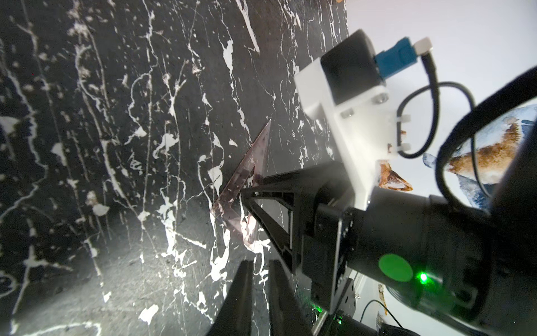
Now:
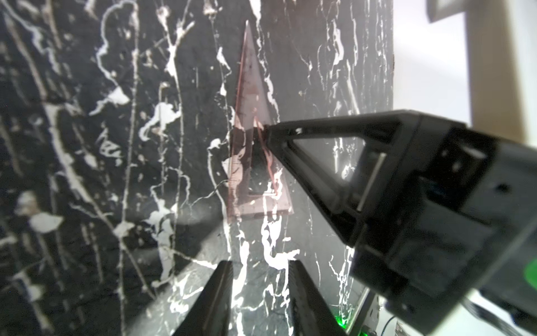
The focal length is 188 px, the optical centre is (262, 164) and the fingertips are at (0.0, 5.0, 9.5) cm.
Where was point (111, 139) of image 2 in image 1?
[136, 159]
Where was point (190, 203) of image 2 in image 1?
[185, 199]
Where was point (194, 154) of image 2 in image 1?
[188, 166]
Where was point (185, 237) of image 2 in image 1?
[183, 223]
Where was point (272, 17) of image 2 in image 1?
[241, 67]
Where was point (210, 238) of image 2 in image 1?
[200, 225]
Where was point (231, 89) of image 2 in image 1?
[213, 120]
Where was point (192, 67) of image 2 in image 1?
[185, 108]
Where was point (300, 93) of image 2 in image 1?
[267, 117]
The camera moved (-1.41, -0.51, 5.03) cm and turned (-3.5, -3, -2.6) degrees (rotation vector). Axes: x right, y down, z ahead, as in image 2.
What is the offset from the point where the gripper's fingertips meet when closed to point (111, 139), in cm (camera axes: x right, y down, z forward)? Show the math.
Same point in image 1: (136, 159)
Lens distortion: small
Corrected for the turn = (136, 159) rotated by (3.5, 3, 2.6) degrees = (150, 142)
Shift in x = 150 - 111 = 39 px
Pixels from centre = 150 - 262 = -112 px
Depth = (focal length * move right - pixels from centre * move ahead) / shift = (188 * (-1.41) - (-112) * 5.03) / 39 = (-265.08 - (-563.36)) / 39 = 298.28 / 39 = 7.6 cm
Right of the camera = (x - centre x) * depth / focal length = (111 - 262) * 7.6 / 188 = -6.1 cm
Down from the camera = (y - centre y) * depth / focal length = (139 - 164) * 7.6 / 188 = -1.0 cm
From the fingertips = (right, down, depth) - fingertips = (-6.1, -1.0, 7.6) - (0.0, 5.0, 9.5) = (-6.1, -6.0, -1.9) cm
Between the fingers? no
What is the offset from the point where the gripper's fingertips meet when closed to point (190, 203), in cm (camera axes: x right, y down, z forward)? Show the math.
Same point in image 1: (185, 199)
Lens distortion: small
Corrected for the turn = (185, 199) rotated by (3.5, 3, 2.6) degrees = (196, 183)
Shift in y = 183 - 203 = -20 px
Pixels from centre = 183 - 164 = 19 px
Depth = (focal length * move down - pixels from centre * move ahead) / shift = (188 * (-0.51) - 19 * 5.03) / (-20) = (-95.88 - 95.57) / (-20) = -191.45 / (-20) = 9.6 cm
Right of the camera = (x - centre x) * depth / focal length = (190 - 262) * 9.6 / 188 = -3.7 cm
Down from the camera = (y - centre y) * depth / focal length = (203 - 164) * 9.6 / 188 = 2.0 cm
From the fingertips = (right, down, depth) - fingertips = (-3.7, 2.0, 9.6) - (0.0, 5.0, 9.5) = (-3.7, -3.0, 0.1) cm
Between the fingers? no
